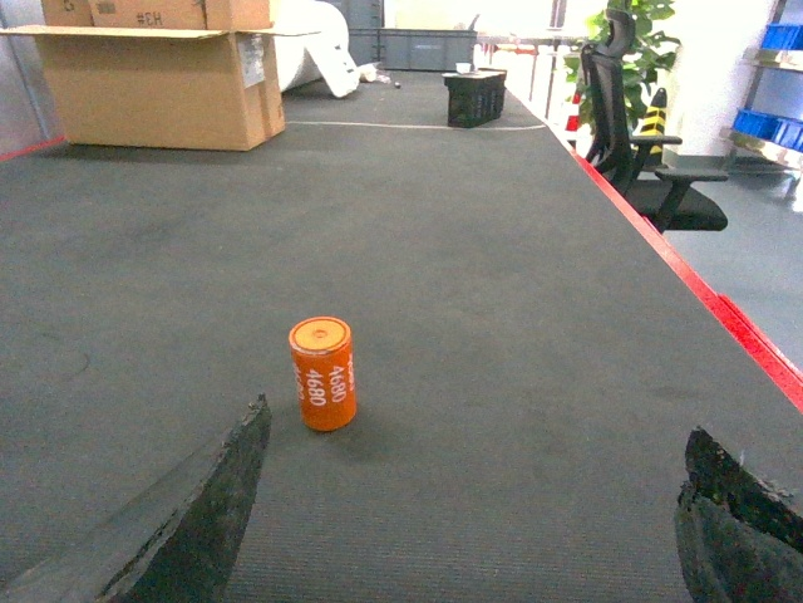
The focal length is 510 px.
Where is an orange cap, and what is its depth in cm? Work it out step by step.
Pixel: (323, 374)
Endpoints: (318, 316), (327, 432)
Apparent size = √((327 − 318)² + (432 − 316)²) = 116 px
Physical size ≈ 9.2 cm
Distance from the camera = focal length × physical size ÷ apparent size = 510 × 9.2 ÷ 116 = 40.4 cm
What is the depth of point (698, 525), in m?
0.09
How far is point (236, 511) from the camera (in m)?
0.09
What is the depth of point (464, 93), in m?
1.43
